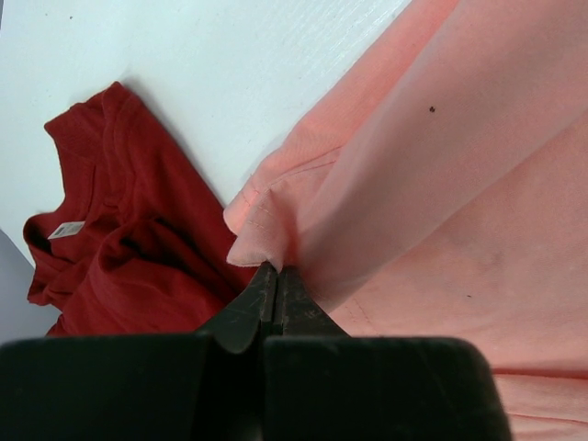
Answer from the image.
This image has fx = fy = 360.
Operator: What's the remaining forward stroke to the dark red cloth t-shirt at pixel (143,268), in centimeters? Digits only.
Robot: 2.0
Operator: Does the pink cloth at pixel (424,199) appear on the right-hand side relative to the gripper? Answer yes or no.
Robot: Yes
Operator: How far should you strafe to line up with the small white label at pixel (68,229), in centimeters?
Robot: left: 16.3
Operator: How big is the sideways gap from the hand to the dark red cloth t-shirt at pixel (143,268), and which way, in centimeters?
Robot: left: 7.4
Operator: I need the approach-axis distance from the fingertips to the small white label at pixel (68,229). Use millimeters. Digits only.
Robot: 83
